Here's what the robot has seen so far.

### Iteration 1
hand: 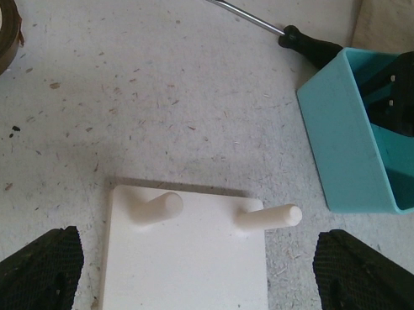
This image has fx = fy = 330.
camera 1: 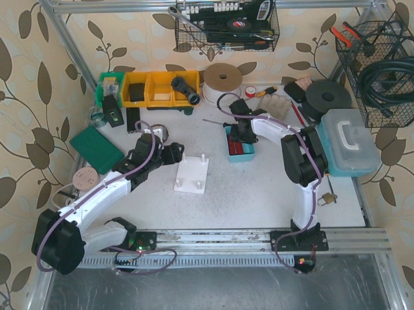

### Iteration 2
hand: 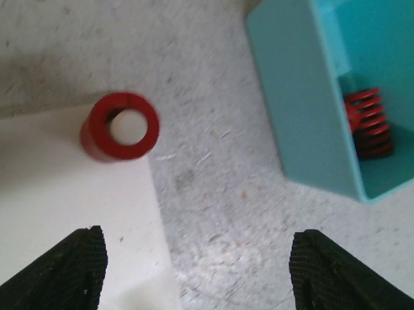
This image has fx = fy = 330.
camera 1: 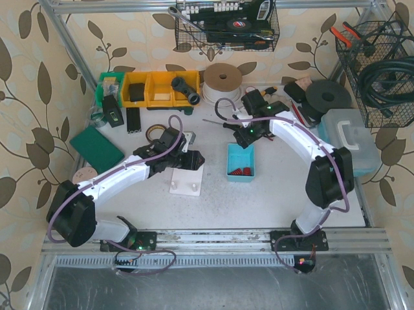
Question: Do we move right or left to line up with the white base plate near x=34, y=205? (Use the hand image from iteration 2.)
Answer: Left.


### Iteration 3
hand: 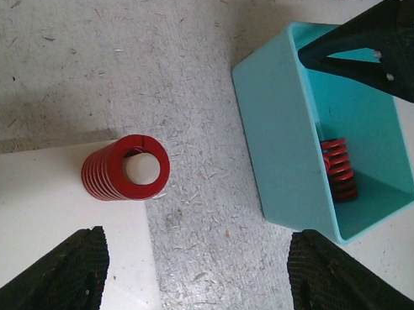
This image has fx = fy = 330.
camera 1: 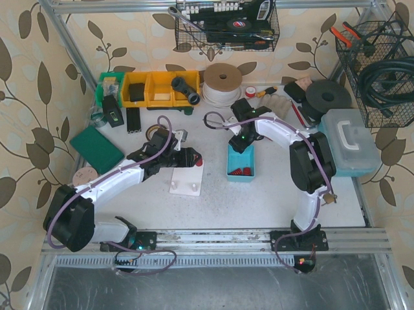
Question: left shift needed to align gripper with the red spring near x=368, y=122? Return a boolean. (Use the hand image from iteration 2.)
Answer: False

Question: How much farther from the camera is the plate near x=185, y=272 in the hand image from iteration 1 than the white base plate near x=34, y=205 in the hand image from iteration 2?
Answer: 0.054 metres.

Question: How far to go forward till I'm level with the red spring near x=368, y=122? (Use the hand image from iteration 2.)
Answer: 0.156 metres.

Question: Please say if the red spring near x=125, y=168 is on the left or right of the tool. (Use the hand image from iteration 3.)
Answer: Left.

